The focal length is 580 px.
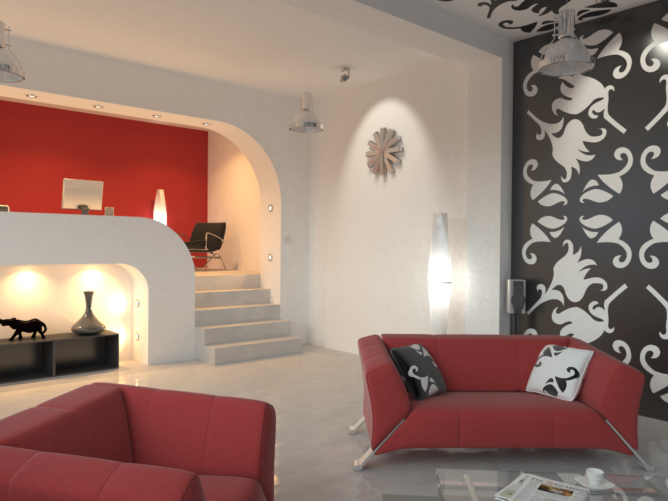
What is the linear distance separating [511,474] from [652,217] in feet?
9.88

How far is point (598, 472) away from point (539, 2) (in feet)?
12.6

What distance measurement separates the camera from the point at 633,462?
386 centimetres

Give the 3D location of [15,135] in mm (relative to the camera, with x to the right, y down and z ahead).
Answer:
(-4701, -1702, 8552)

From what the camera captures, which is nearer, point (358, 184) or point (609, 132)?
point (609, 132)

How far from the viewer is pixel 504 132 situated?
5.77 metres

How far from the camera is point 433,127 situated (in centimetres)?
664

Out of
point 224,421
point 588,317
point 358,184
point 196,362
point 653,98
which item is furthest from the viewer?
point 358,184

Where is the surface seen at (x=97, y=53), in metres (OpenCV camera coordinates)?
(-2.59, -2.15, 6.33)

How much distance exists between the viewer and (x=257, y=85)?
7511mm

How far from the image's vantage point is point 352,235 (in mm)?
7665

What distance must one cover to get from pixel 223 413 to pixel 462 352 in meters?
2.19

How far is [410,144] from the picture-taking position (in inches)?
272

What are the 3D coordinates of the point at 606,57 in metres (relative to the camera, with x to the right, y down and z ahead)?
(2.43, -1.72, 5.16)

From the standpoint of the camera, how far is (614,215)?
510 cm

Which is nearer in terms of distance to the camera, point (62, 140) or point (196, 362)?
point (196, 362)

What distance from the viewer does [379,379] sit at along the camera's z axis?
3.64 meters

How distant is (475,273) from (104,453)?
4.30 m

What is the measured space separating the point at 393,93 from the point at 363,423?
427 centimetres

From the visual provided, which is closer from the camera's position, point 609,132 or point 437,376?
point 437,376

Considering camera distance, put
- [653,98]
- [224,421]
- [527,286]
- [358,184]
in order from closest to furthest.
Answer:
[224,421] → [653,98] → [527,286] → [358,184]

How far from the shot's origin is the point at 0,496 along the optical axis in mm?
1847

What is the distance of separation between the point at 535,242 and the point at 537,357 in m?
1.67
